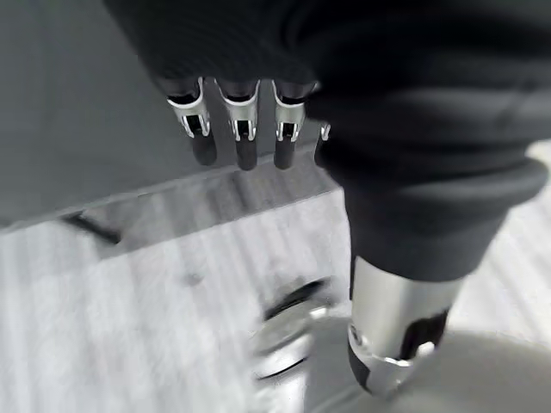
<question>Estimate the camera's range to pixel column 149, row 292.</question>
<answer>60.2 centimetres.</answer>
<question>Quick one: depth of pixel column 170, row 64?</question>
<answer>7.4 centimetres.</answer>
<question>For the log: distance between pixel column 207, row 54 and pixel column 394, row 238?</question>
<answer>7.0 centimetres.</answer>
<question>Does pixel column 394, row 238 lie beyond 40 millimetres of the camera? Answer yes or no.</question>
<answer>Yes.</answer>
